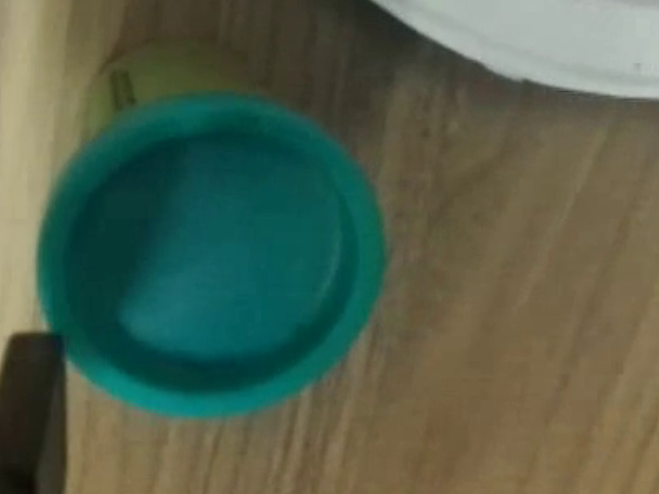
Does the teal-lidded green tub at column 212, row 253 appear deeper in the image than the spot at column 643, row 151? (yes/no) no
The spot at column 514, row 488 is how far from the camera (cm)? That's 27.2 centimetres.
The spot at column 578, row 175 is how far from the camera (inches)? Around 9.5 inches.
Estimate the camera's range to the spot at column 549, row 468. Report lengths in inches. Maybe 10.7 inches.
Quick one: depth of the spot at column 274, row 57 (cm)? Looks like 21.6 centimetres.
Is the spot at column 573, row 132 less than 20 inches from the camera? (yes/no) yes
